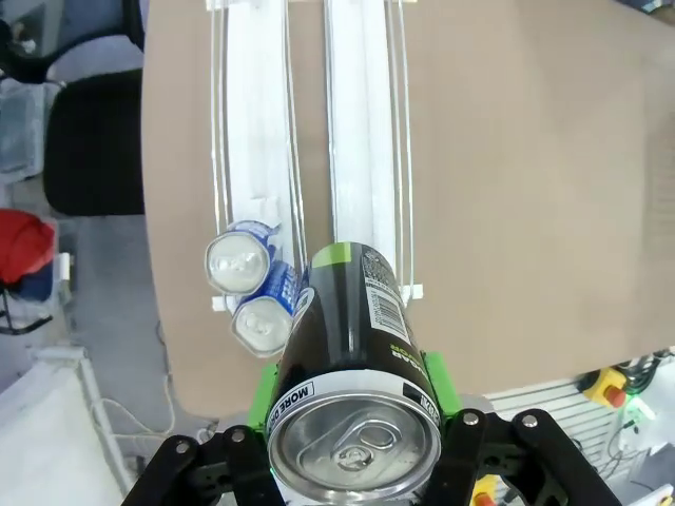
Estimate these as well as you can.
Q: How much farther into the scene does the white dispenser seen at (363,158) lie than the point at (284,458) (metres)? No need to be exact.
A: 0.29 meters
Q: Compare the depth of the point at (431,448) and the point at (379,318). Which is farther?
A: the point at (379,318)
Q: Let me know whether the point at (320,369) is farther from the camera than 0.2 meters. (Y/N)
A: N
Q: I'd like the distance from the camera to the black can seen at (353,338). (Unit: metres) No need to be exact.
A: 0.13 meters
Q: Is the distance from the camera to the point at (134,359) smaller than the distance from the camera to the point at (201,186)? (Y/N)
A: N
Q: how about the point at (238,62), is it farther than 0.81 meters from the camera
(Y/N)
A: N
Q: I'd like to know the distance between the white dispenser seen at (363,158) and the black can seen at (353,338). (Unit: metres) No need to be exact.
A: 0.31 meters
